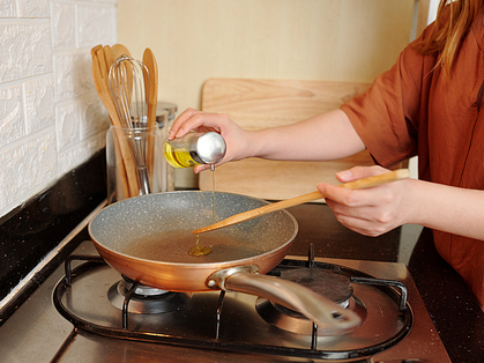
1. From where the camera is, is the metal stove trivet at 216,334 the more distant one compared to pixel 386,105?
No
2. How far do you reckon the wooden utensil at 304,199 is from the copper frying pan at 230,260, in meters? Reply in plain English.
The segment joining the wooden utensil at 304,199 and the copper frying pan at 230,260 has a length of 0.163 meters.
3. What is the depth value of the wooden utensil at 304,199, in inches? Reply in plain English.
From the viewpoint of this photo, the wooden utensil at 304,199 is 37.3 inches away.
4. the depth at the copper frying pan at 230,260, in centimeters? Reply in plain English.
The copper frying pan at 230,260 has a depth from the camera of 105.5 centimeters.
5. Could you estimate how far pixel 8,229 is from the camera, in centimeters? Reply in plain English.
The estimated depth of pixel 8,229 from the camera is 105.9 centimeters.
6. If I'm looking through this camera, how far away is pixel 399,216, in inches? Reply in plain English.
Along the camera's viewing axis, pixel 399,216 is 37.7 inches out.
